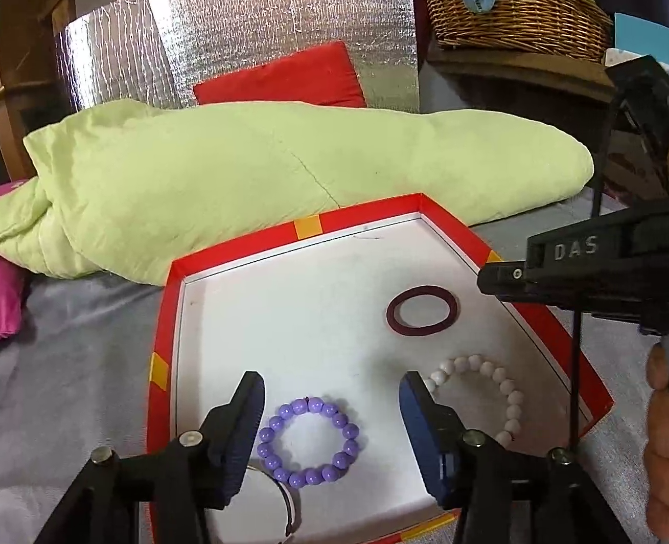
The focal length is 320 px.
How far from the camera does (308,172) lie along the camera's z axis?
0.954 feet

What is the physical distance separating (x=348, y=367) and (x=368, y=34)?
2.904ft

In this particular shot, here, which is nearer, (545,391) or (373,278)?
(545,391)

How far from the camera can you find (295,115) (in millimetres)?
297

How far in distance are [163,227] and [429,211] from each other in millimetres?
262

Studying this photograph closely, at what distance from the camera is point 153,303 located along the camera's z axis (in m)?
0.292

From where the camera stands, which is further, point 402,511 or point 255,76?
point 255,76

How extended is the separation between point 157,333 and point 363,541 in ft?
0.651

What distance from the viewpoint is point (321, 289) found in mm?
259

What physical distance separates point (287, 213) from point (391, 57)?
0.741 metres

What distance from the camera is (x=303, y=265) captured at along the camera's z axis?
0.942ft

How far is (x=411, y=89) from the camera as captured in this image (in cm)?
79.8

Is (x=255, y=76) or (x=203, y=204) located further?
(x=255, y=76)

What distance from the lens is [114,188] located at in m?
0.238

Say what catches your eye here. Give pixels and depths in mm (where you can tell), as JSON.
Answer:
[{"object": "wicker basket", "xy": [509, 9]}, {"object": "red-rimmed white tray", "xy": [161, 336], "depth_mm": 214}, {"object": "purple bead bracelet", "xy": [309, 441]}, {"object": "long green pillow", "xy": [279, 162], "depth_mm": 281}, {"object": "maroon ring", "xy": [423, 311]}, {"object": "thin metal bangle", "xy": [292, 505]}]

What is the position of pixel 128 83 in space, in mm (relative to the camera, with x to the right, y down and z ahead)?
(-543, -524, 594)

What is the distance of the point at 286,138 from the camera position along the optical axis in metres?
0.282

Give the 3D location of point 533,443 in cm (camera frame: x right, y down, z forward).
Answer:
(11.7, 9.5, 13.4)
